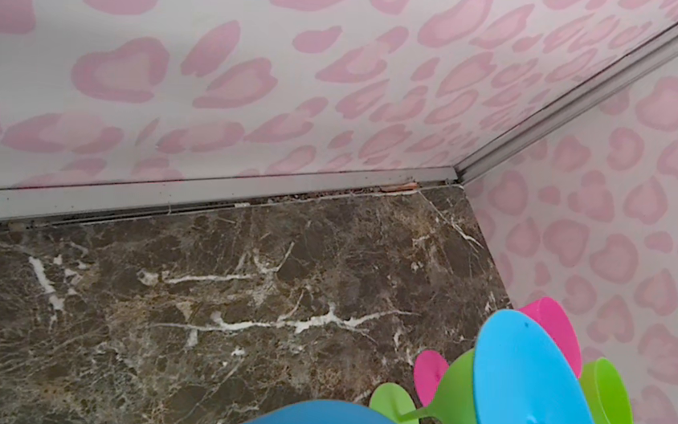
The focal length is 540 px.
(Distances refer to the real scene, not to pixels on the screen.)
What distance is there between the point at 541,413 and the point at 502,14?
15.51 inches

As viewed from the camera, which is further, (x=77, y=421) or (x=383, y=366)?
(x=383, y=366)

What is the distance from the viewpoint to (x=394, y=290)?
64.2 cm

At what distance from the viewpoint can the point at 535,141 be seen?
2.778ft

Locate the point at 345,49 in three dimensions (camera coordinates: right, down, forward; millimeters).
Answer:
(7, -119, 434)

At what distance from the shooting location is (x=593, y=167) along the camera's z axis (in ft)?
2.61

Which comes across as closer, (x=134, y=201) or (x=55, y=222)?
(x=55, y=222)

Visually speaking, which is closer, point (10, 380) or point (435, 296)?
point (10, 380)

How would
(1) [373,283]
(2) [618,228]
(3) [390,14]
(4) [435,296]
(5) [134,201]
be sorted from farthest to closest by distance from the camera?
1. (2) [618,228]
2. (4) [435,296]
3. (1) [373,283]
4. (5) [134,201]
5. (3) [390,14]

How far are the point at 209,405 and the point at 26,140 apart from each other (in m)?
0.22

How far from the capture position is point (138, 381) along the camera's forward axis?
16.09 inches

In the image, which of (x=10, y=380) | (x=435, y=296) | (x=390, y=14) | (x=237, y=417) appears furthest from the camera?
(x=435, y=296)

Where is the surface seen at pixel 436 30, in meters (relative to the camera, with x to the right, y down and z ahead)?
(0.087, -0.146, 0.466)

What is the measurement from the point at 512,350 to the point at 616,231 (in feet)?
2.32

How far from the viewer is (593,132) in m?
0.79

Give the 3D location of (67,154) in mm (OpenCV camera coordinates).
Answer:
(-192, -38, 419)

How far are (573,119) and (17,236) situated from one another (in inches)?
28.74

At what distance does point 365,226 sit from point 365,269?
0.182 ft

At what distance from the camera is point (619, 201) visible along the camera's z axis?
77.5 centimetres

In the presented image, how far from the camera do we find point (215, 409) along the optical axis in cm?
43.6

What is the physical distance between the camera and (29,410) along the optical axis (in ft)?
1.18

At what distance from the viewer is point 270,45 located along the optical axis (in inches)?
15.51

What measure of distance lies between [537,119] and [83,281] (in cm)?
66.3
